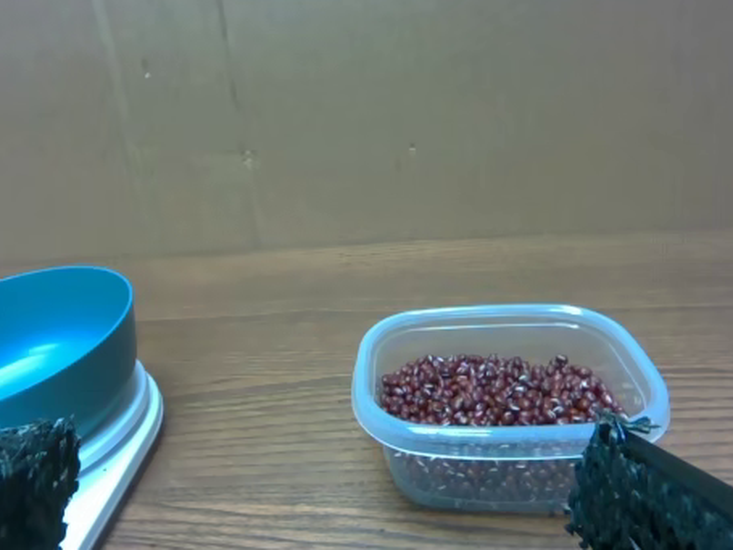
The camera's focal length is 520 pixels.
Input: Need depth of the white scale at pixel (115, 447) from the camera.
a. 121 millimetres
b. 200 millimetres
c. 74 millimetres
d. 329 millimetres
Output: d. 329 millimetres
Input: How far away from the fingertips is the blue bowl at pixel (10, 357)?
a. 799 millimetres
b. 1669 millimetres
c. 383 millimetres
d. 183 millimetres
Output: c. 383 millimetres
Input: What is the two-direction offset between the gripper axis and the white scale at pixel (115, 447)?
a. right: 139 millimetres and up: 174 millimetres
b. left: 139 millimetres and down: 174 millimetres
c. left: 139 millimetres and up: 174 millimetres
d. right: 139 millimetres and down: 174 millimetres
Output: b. left: 139 millimetres and down: 174 millimetres
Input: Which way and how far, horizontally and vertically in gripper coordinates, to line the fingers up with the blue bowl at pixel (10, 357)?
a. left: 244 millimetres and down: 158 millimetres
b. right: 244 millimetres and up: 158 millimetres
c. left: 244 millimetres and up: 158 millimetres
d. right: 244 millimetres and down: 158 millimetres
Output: a. left: 244 millimetres and down: 158 millimetres
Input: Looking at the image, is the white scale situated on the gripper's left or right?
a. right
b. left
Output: b. left
